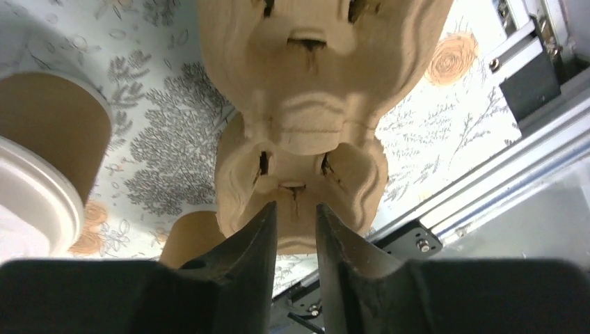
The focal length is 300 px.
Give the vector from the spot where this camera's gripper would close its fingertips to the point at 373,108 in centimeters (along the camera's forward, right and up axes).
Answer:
(0.6, 4.0, 5.0)

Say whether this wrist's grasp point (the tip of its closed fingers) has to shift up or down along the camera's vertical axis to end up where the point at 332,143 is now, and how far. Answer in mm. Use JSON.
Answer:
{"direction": "up", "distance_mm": 33}

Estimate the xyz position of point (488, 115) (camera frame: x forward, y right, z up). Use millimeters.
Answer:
(262, 167, 48)

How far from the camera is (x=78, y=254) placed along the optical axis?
298 mm

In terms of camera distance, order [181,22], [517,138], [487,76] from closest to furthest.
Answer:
[181,22] < [487,76] < [517,138]

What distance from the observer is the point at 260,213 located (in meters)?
0.124

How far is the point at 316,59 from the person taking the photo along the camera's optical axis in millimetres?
160

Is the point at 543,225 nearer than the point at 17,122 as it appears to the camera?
No

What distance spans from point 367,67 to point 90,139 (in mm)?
164

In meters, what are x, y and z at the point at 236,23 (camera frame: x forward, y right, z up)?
(0.121, -0.025, 0.059)

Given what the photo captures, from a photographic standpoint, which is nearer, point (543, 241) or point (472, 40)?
point (472, 40)

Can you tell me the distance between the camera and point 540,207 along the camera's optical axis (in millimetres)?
355

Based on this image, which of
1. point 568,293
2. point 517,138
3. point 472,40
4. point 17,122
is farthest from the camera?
point 517,138

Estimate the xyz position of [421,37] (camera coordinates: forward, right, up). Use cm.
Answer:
(13.5, 5.6, 6.0)

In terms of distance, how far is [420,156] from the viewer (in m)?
0.280

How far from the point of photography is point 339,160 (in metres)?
0.208

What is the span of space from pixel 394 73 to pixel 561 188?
325mm

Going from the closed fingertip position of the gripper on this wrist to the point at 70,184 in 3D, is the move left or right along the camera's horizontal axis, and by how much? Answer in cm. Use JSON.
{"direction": "left", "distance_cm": 10.7}

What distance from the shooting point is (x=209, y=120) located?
0.229 metres

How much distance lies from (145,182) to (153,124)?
0.060 metres

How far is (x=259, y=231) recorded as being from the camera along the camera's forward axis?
102 mm

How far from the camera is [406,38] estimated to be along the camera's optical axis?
13.5 cm

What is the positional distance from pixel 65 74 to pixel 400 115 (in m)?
0.242

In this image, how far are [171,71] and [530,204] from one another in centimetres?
40.1

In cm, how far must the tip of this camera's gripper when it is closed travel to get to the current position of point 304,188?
8.2

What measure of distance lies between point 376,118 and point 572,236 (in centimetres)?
43.2

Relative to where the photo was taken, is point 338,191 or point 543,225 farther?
point 543,225
